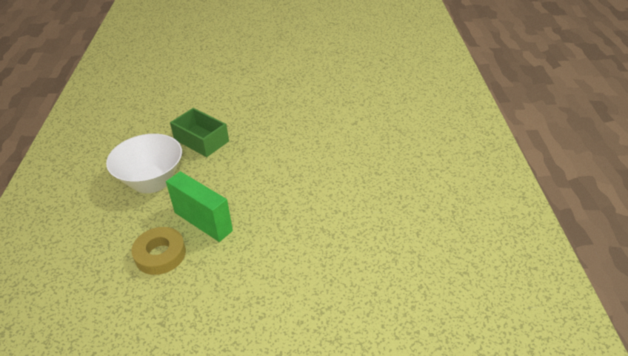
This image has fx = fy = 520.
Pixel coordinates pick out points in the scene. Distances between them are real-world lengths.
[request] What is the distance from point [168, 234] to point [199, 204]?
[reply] 6.7 centimeters.
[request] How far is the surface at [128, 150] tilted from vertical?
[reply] 27 deg.
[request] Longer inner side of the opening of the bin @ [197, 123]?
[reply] 7.6 centimeters.
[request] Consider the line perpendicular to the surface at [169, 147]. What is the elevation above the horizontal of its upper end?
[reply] 27 deg.
